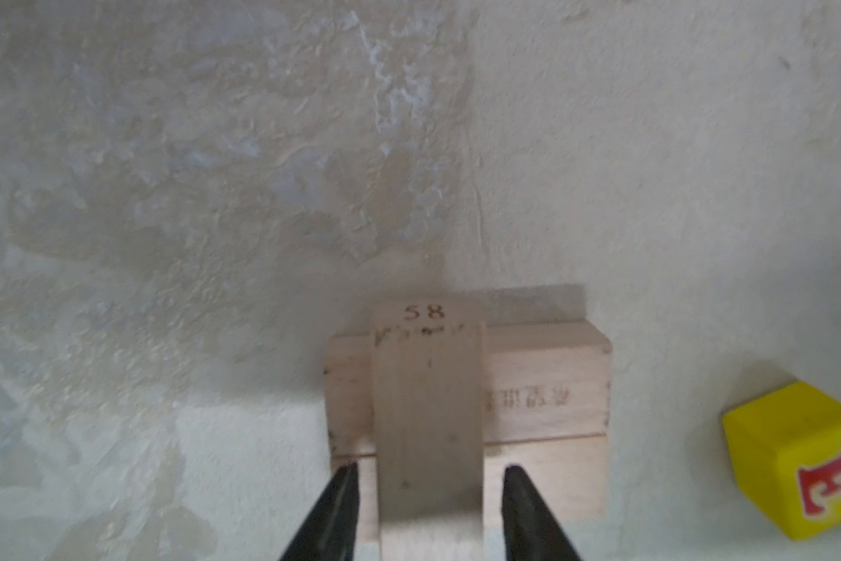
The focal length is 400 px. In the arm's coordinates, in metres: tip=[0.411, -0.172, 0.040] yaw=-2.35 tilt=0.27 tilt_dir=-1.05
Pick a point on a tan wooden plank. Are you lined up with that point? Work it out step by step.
Tan wooden plank: pixel (426, 420)
Going straight down, the gripper lands at: (428, 452)
Gap right in the picture ~ -0.001 m
Gap up in the picture ~ 0.012 m
Picture right, in the arm's axes = (cos(yaw), sin(yaw)) = (cos(-2.35), sin(-2.35)) = (-0.703, -0.711)
Picture up, in the arm's axes = (-sin(yaw), cos(yaw)) = (0.711, -0.703)
Move = gap right * picture right + gap up * picture up = -0.001 * (-0.703, -0.711) + 0.012 * (0.711, -0.703) = (0.009, -0.008) m
New position = tip + move = (0.411, -0.172) + (0.009, -0.008) = (0.420, -0.180) m
Length of the move = sqrt(0.009**2 + (-0.008)**2) = 0.012 m
Lined up (within 0.02 m)? 0.012 < 0.02, so yes
